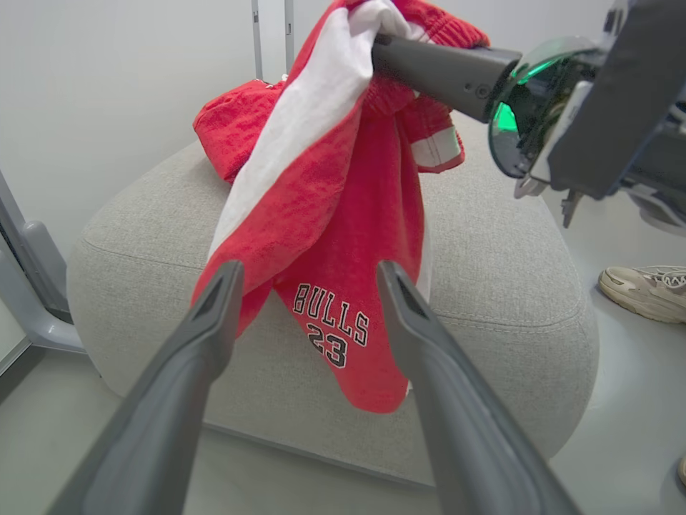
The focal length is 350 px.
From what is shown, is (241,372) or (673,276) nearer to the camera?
(241,372)

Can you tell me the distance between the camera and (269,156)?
156 mm

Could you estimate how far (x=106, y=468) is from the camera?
0.051 metres

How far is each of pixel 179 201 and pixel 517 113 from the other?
339mm

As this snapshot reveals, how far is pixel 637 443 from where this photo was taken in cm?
53.3

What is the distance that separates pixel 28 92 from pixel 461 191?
0.641 meters

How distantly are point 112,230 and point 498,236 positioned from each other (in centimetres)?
38.6

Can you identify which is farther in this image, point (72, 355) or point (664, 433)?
point (72, 355)

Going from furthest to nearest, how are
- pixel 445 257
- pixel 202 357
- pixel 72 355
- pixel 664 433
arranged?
1. pixel 72 355
2. pixel 664 433
3. pixel 445 257
4. pixel 202 357

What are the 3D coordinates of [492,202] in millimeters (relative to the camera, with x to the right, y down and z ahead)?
(156, -58, 375)

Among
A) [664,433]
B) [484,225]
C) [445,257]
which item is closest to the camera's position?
[445,257]

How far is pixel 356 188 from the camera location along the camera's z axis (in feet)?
0.609

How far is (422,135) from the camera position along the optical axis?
0.190 meters

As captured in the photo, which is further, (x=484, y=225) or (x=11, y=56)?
(x=11, y=56)

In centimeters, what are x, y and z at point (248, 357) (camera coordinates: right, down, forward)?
(-8.8, 9.2, 32.3)

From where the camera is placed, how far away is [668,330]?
72.6cm

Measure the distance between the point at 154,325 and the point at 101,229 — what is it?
0.124 metres

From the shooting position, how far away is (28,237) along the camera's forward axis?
516 mm

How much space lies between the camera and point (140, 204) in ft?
1.217

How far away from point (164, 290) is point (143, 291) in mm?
24

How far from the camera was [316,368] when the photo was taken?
0.310 metres

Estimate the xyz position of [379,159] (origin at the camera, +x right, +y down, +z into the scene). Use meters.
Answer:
(0.019, -0.050, 0.180)

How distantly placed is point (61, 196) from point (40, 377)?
1.052 feet
